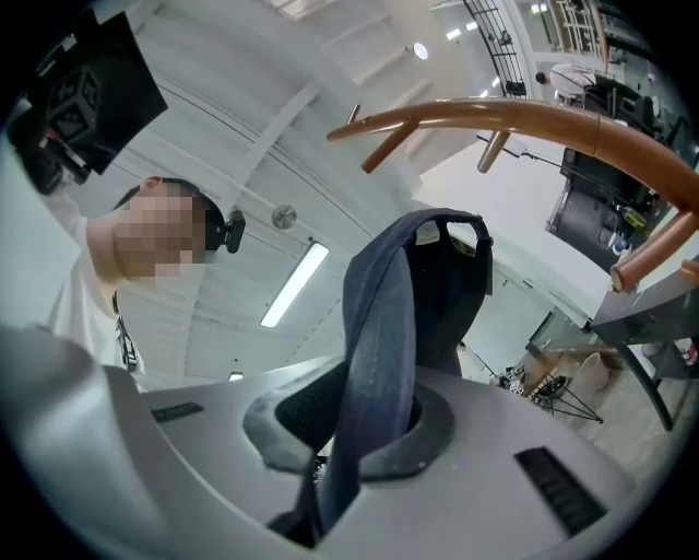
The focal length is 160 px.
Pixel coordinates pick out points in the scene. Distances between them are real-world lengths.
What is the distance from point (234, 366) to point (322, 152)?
3739 mm

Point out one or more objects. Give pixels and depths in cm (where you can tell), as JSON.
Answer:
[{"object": "cap", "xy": [436, 294]}, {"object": "peg", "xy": [387, 148], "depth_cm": 19.0}, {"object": "rack", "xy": [514, 116]}]

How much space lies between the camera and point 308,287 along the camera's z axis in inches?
89.31

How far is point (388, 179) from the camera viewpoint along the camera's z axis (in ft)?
5.914

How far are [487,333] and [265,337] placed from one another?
17.150 ft

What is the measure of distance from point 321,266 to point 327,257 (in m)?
0.142

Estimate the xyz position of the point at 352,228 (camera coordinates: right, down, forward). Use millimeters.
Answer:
(30, -619, 2033)

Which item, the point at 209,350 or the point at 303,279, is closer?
the point at 303,279

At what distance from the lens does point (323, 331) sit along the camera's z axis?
2.879 meters

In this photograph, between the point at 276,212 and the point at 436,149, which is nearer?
the point at 276,212

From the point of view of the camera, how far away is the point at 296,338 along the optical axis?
2848 mm

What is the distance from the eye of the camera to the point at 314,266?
169.2cm

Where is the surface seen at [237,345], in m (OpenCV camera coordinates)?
(-1.863, 1.131, 2.310)

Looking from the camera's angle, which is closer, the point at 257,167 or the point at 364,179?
the point at 257,167

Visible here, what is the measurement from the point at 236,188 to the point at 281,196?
43.8 cm

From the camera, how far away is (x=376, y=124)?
221 millimetres

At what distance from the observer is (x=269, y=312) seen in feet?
5.881

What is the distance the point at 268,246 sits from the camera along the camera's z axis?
1686mm
